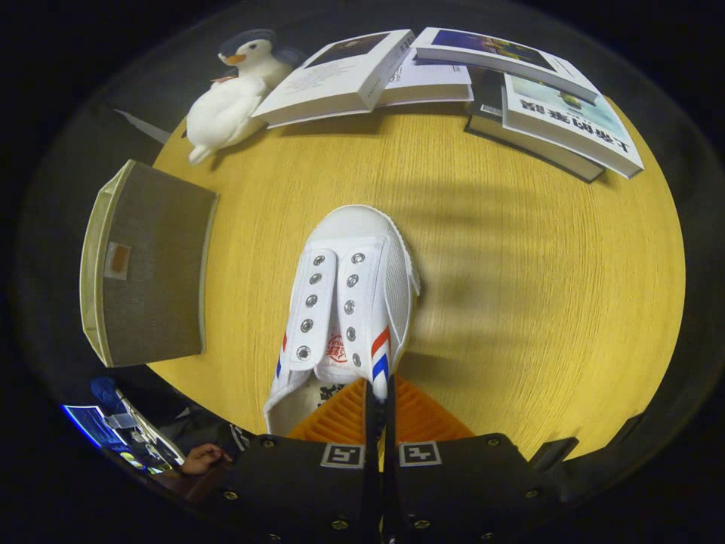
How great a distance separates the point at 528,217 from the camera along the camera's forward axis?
0.203m

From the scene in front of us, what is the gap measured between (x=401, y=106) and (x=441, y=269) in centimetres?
25.3

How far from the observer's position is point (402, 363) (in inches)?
8.95

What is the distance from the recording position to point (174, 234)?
269 millimetres

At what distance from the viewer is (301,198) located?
0.921 ft

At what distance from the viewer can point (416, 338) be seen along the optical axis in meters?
0.226

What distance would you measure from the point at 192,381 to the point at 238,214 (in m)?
0.345

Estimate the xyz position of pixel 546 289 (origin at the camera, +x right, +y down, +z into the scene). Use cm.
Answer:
(17.7, 1.7, 19.2)

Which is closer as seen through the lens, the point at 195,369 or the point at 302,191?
the point at 302,191

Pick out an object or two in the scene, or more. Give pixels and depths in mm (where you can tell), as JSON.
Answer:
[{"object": "grey fabric storage box", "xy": [148, 264]}, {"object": "white canvas shoe", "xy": [351, 295], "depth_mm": 149}, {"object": "lit screen", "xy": [91, 424]}, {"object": "round wooden table", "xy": [532, 303], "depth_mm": 195}, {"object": "white plush bird", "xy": [230, 97]}]

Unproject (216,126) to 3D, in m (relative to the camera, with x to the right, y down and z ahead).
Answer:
(-0.218, -0.245, 0.252)

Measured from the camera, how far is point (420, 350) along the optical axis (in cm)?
22.4

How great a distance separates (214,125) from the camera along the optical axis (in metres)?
0.251

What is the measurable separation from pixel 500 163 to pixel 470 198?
0.065 m

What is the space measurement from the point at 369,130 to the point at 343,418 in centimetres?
32.8

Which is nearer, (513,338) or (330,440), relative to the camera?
(330,440)

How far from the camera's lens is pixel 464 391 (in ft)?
0.674
